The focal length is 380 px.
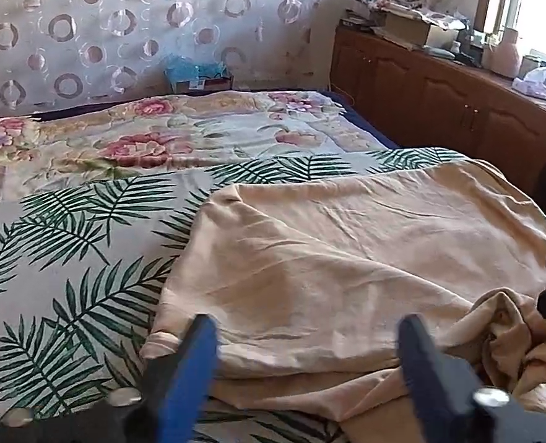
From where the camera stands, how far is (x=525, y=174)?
1221mm

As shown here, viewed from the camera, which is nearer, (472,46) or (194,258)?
(194,258)

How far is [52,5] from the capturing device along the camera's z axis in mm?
1452

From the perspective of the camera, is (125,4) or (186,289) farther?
(125,4)

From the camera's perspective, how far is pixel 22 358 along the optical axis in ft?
0.641

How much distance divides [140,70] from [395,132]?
138.0 cm

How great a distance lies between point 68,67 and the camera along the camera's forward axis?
65.60 inches

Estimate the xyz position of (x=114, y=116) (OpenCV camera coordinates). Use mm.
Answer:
(-562, -366, 1229)

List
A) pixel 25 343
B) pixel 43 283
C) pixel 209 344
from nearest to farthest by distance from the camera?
pixel 209 344
pixel 25 343
pixel 43 283

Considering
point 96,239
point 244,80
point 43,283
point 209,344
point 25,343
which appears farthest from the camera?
point 244,80

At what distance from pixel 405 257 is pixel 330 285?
0.088 m

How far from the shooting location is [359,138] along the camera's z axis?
122.1cm

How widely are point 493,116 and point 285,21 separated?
127.3 cm

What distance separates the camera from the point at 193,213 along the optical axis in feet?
1.105

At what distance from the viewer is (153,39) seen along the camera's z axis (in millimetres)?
1785

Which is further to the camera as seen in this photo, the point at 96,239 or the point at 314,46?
the point at 314,46

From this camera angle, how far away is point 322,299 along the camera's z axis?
0.240 metres

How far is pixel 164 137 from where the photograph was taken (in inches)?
44.17

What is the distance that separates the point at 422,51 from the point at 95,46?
5.351ft

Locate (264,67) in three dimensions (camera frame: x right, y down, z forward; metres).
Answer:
(-0.063, -0.886, 2.088)

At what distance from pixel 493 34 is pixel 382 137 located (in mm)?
1041

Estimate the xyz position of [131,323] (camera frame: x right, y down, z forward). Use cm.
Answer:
(-9.3, 6.5, 23.2)

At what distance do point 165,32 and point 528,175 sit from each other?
1.835 m
